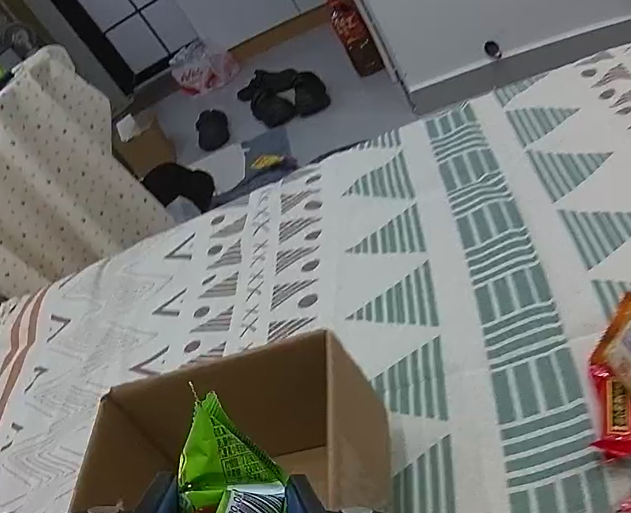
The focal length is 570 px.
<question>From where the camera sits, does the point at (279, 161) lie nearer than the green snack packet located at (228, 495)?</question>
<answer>no</answer>
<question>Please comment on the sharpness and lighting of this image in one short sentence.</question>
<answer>The image is adequately lit but somewhat soft, with little fine detail visible in the background.</answer>
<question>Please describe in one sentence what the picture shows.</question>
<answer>The picture shows a green packet held over an open cardboard box on a patterned fabric surface, with red and orange packets at the right edge and footwear and other items on the floor beyond.</answer>
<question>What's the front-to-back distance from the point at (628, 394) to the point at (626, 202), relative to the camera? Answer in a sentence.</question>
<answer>Depth difference is 12.1 cm.</answer>
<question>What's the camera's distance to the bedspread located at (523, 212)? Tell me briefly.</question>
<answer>43.4 cm.</answer>
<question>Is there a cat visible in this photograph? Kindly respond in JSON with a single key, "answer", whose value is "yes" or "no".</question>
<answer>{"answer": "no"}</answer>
